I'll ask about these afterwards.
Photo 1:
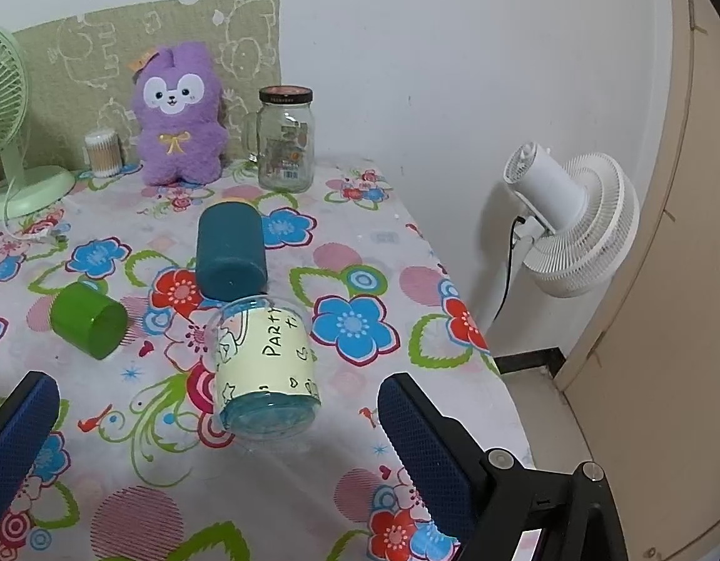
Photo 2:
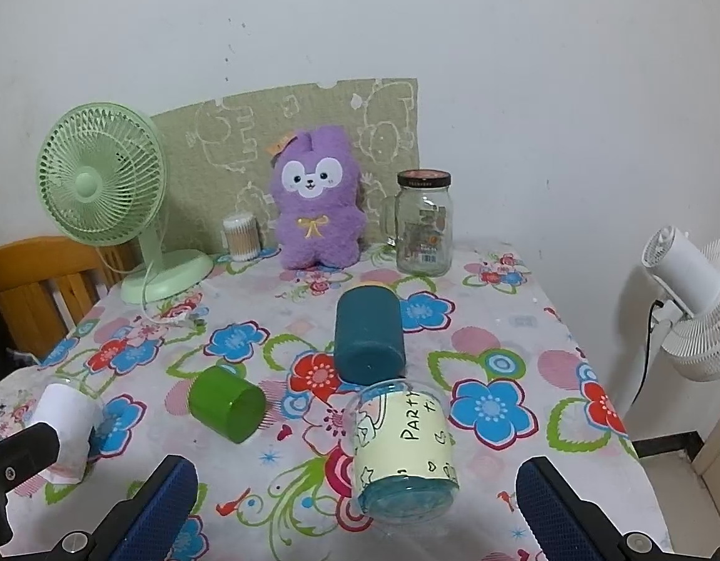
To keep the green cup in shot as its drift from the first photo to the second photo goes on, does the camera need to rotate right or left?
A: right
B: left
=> A
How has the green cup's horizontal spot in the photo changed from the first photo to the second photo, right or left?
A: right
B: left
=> A
